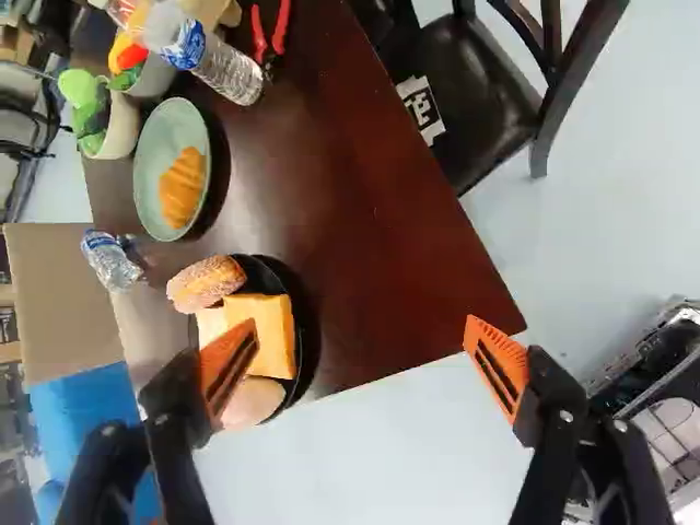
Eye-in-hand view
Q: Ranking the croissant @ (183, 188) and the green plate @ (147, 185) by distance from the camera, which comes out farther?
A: the green plate
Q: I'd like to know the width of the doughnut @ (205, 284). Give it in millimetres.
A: about 65 mm
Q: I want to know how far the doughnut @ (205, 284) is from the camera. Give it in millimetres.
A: about 358 mm
